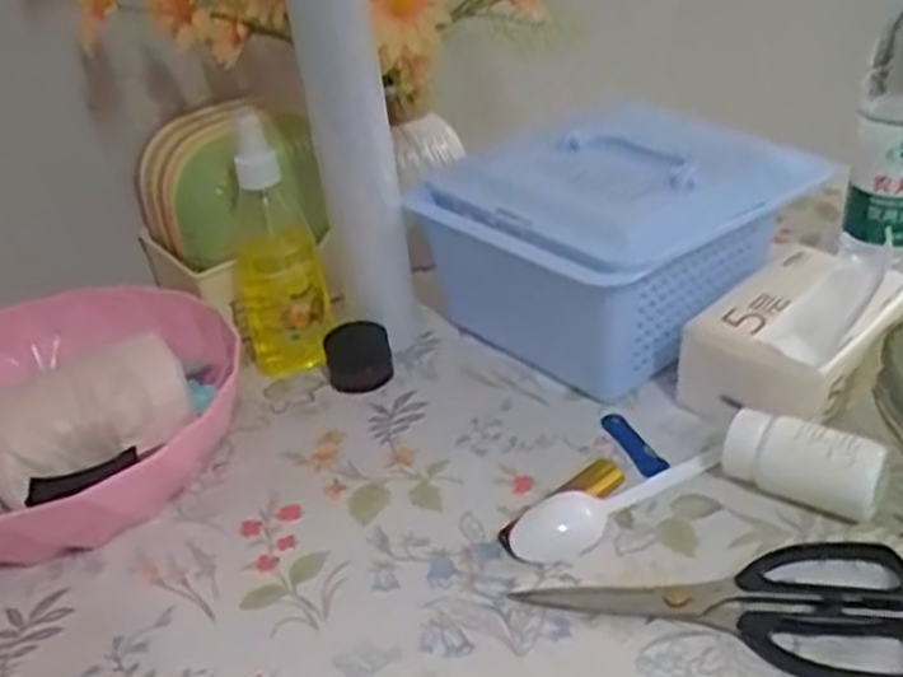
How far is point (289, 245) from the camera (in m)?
0.598
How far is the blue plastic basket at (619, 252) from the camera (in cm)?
63.7
